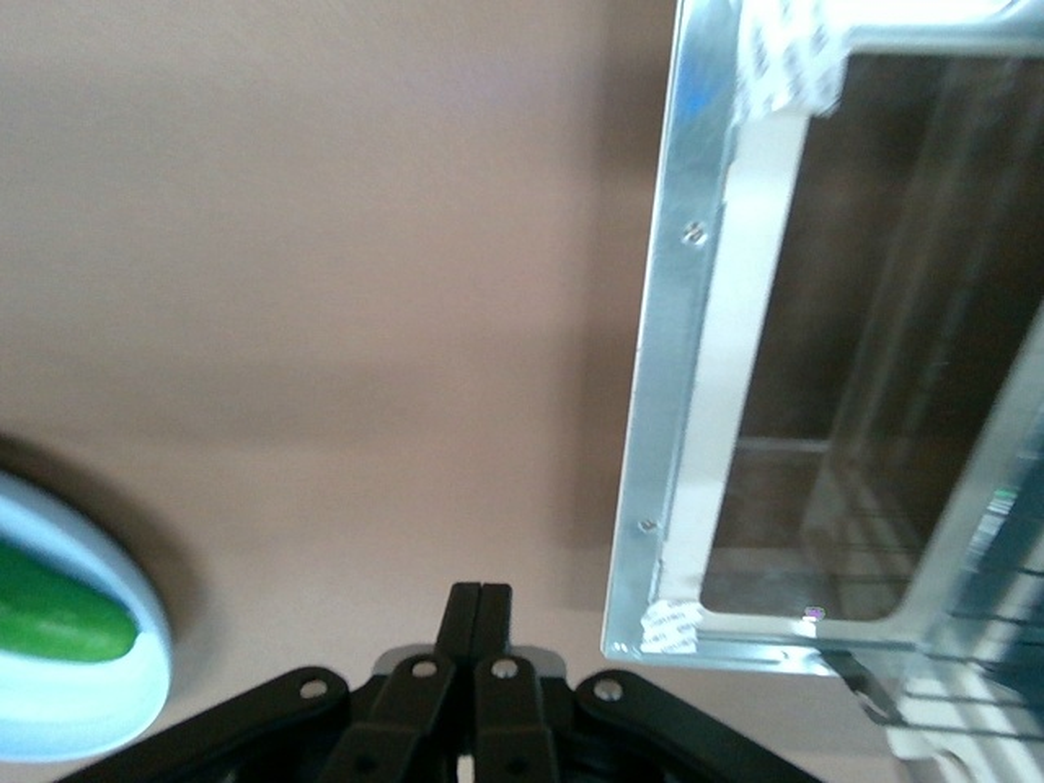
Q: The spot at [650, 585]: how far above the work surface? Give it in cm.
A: Its height is 3.9cm.
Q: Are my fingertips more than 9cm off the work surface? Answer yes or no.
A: yes
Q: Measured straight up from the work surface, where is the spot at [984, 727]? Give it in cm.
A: Its height is 7.0cm.
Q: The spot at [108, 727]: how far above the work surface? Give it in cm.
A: Its height is 2.3cm.
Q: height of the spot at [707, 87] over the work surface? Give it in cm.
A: Its height is 4.3cm.
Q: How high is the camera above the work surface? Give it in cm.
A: It's 22.7cm up.
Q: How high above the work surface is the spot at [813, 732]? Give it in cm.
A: It's 0.0cm up.
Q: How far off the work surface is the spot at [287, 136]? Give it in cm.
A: It's 0.0cm up.
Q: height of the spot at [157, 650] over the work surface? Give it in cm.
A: It's 1.7cm up.
